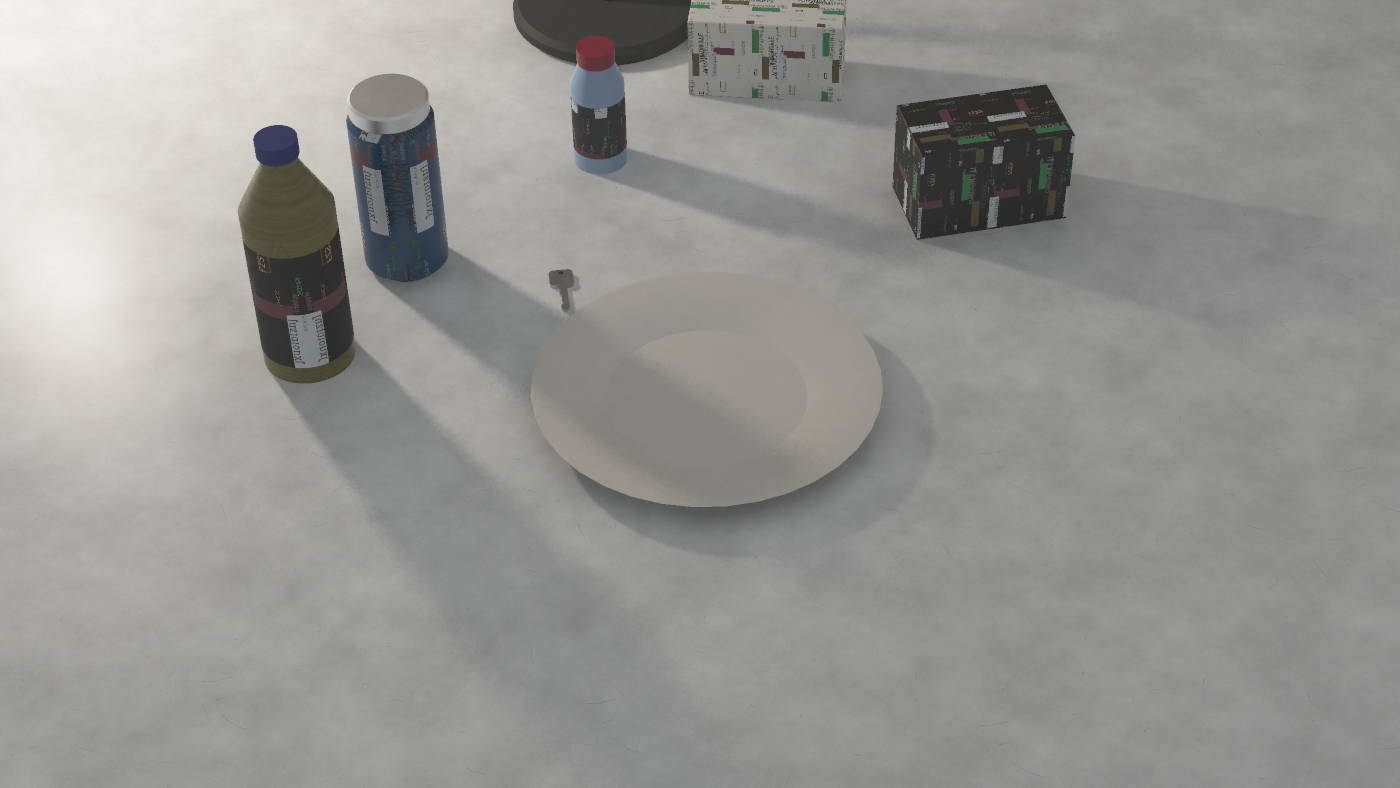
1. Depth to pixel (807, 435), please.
1.69 meters
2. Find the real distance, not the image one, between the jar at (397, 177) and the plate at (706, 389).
0.27 meters
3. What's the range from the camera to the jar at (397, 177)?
1.76 meters
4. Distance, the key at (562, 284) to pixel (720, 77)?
0.28 meters
